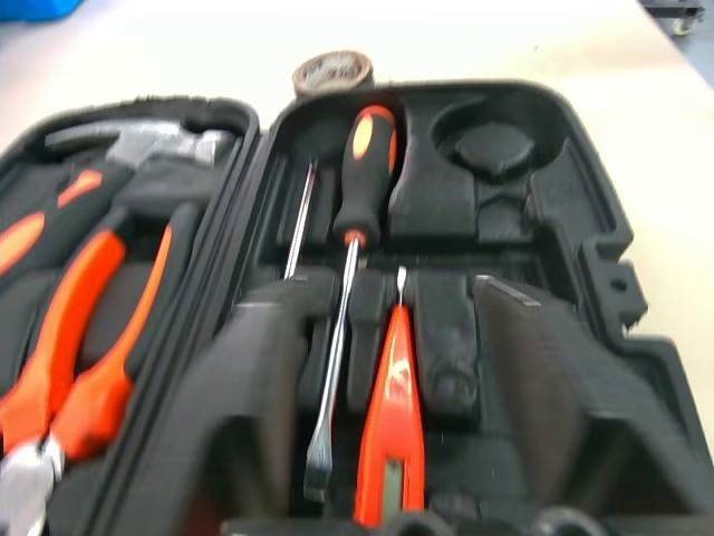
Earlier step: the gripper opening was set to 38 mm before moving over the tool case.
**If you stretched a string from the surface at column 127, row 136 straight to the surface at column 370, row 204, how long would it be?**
About 14.5 centimetres.

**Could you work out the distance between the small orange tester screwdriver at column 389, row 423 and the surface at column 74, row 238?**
About 16.0 centimetres.

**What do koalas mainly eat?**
Koalas mainly eat eucalyptus leaves.

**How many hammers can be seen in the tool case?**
There is one hammer.

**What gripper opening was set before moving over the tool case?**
The gripper opening was set to 38 mm.

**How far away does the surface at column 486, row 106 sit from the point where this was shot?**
About 21.4 centimetres.

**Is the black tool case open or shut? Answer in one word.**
Open

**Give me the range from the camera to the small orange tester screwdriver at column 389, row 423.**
About 12.3 centimetres.

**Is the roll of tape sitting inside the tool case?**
No, it's behind the case.

